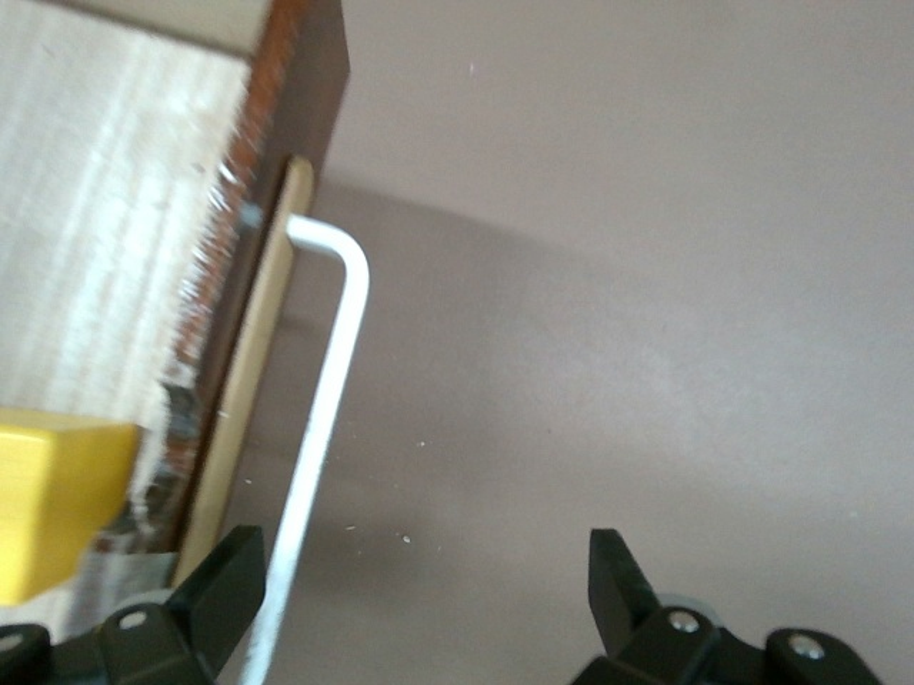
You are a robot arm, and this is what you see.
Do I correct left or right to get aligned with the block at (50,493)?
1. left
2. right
1
